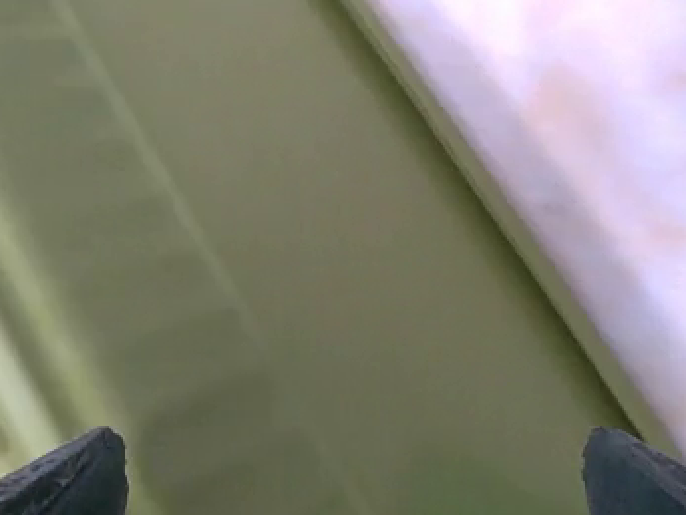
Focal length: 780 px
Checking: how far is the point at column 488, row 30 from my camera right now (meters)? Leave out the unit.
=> 0.236
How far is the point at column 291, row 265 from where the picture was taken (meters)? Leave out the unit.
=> 0.194
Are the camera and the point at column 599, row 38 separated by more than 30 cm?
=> Nope.
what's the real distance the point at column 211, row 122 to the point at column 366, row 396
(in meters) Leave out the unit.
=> 0.081
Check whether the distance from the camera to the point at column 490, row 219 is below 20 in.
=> Yep.
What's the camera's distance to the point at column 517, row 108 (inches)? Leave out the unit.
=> 9.3
